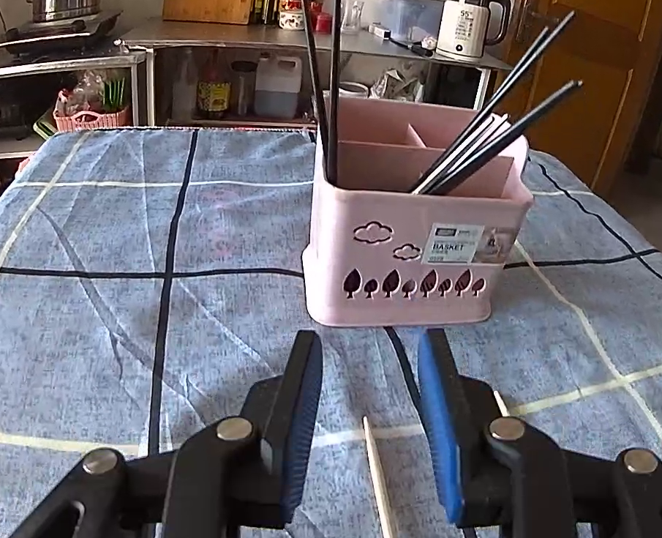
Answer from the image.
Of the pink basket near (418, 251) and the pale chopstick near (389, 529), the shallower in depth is the pale chopstick.
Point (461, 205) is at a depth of 27.3 cm.
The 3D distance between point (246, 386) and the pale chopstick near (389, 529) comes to 11.9 cm.
